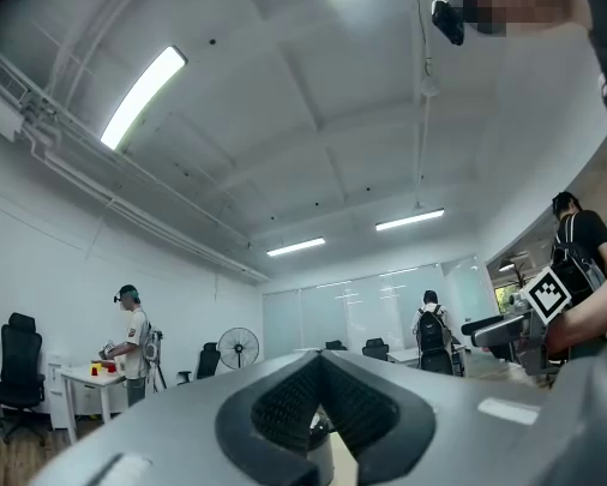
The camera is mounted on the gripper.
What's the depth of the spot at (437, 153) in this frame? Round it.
2.7 m
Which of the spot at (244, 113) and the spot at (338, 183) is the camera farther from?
The spot at (338, 183)
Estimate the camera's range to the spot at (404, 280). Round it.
3.7 m
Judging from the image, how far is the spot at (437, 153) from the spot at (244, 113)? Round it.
3.3 m
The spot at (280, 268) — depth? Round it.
5.2 m
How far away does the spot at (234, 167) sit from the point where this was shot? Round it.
3.1 m
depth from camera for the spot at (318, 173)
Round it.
3.3 m
